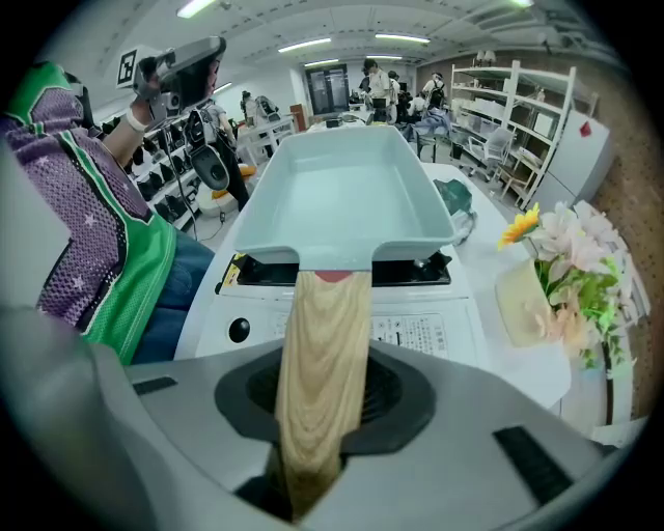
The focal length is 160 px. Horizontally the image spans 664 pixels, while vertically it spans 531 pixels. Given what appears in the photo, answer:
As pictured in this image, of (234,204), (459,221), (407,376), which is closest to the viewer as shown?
(407,376)

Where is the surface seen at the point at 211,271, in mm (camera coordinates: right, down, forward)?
(-247, 20, 287)

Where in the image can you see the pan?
(348, 192)

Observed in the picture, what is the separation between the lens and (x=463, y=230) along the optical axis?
0.719ft

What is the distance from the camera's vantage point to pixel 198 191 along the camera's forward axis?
2054 mm

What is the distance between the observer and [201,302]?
0.246m

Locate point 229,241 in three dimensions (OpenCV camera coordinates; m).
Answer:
(-0.233, -0.048, 0.335)

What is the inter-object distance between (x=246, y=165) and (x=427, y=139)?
245.9 cm

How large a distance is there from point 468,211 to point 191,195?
3.337m

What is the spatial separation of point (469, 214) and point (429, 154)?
3.418 m

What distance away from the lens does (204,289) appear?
26.1 centimetres

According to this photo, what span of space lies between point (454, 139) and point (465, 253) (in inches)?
157.34

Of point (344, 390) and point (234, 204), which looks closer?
point (344, 390)

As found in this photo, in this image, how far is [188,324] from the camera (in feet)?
0.731

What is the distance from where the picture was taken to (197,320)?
225 millimetres

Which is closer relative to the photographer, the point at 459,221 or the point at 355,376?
the point at 355,376

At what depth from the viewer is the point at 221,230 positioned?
70.57 inches

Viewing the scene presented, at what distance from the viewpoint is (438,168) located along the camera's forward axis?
0.433m
